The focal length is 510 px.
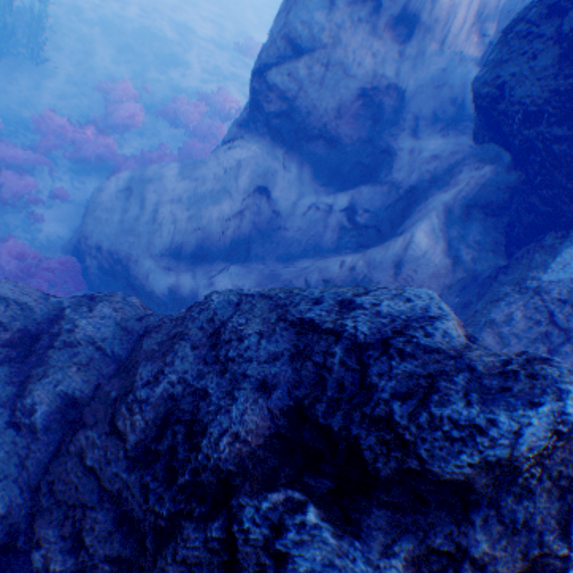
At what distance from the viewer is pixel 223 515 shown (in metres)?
2.41

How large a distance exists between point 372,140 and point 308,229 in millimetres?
1917

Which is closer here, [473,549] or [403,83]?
[473,549]

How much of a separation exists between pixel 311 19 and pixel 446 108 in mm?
2721

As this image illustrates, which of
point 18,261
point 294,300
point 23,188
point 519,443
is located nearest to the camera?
point 519,443

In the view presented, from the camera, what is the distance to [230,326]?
10.9 feet

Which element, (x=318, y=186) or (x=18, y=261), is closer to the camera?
(x=318, y=186)

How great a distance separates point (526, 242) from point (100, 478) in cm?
636

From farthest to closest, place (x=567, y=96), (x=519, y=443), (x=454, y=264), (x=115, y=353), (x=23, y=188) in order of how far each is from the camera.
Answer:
(x=23, y=188)
(x=454, y=264)
(x=567, y=96)
(x=115, y=353)
(x=519, y=443)

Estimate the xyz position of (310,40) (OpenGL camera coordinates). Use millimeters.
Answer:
(330, 4070, -8843)

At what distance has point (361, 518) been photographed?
2.35 m

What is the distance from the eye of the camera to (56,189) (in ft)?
41.7

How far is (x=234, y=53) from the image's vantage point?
76.5ft

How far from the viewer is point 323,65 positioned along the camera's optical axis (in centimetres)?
895

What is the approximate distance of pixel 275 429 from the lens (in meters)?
2.81

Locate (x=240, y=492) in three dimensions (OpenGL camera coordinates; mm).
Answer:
(-245, -1064, -2541)

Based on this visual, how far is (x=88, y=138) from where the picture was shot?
14.4 meters

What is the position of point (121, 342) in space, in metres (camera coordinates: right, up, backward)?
(-1.49, -0.50, -4.38)

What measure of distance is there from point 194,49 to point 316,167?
1447 cm

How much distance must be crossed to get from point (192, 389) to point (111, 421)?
0.63m

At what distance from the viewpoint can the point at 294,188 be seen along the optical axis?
942 centimetres

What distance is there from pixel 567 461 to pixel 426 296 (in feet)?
4.01

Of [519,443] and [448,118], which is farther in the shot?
[448,118]
